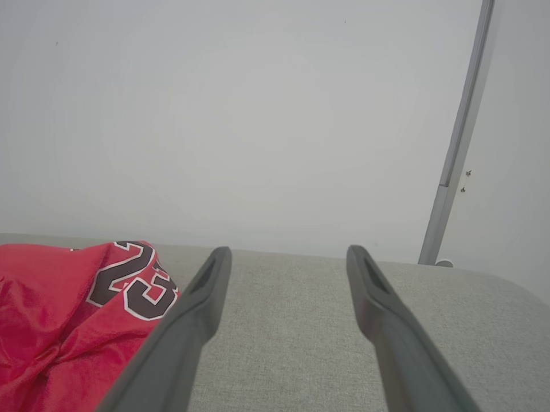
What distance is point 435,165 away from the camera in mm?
564

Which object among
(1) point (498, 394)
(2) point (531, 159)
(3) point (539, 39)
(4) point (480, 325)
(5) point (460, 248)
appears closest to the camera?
(1) point (498, 394)

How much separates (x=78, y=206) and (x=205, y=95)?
0.406 m

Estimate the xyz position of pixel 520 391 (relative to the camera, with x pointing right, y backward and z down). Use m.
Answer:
(0.230, -0.250, 0.174)

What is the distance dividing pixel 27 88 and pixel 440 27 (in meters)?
0.801

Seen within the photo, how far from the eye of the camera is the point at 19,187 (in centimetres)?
66.0

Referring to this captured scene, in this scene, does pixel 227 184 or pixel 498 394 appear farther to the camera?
pixel 227 184

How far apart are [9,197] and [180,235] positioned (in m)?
0.422

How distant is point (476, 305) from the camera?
371mm

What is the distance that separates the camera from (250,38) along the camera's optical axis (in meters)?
0.511

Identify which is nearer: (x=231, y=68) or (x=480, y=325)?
(x=480, y=325)

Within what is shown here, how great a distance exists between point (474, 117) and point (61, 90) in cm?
83.9

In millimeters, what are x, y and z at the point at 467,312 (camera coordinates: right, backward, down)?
(247, -354, 137)

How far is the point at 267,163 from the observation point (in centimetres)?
59.2

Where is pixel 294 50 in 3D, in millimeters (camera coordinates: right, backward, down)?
(35, -513, -283)

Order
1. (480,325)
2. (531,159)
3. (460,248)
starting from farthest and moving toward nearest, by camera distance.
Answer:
(460,248), (531,159), (480,325)

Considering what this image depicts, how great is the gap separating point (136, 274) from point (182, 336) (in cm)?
22.7

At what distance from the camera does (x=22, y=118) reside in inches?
23.34

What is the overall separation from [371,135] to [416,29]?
0.196m

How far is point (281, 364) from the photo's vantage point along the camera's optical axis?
26.8 cm

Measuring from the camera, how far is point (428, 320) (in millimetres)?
334

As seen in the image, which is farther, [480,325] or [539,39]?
[539,39]

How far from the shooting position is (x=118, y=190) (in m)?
0.642
